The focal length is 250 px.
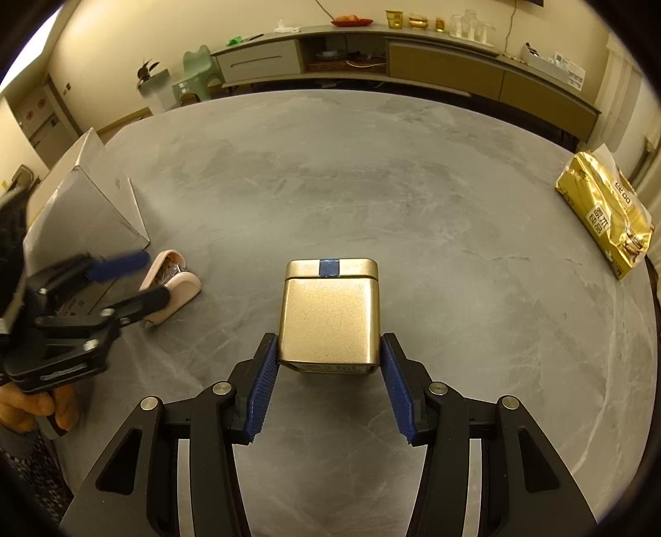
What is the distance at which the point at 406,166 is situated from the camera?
222 mm

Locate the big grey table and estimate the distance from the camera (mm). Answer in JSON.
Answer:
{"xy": [372, 174], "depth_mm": 221}

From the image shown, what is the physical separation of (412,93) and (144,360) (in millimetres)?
1565

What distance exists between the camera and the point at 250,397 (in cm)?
7.5

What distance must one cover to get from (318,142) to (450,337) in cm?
23.5

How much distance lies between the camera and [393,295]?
0.537ft

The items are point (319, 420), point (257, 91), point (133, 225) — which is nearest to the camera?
point (319, 420)

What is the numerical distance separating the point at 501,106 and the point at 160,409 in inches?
62.54

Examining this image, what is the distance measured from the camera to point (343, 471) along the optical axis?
0.377 feet

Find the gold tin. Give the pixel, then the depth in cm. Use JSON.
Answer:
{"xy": [330, 314], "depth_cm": 11.5}

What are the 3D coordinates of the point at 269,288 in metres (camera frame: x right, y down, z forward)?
(-0.040, 0.011, 0.178)

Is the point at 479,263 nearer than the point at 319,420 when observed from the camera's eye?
No

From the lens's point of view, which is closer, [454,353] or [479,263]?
[454,353]

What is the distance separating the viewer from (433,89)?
1.020 m

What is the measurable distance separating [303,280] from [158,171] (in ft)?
1.092

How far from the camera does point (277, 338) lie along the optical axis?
0.116 metres

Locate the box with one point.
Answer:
(82, 207)

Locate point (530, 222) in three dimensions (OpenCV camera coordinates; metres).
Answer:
(0.187, -0.046, 0.175)

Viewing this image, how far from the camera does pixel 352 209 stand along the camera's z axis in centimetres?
20.3

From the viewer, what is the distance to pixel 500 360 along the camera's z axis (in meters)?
0.131
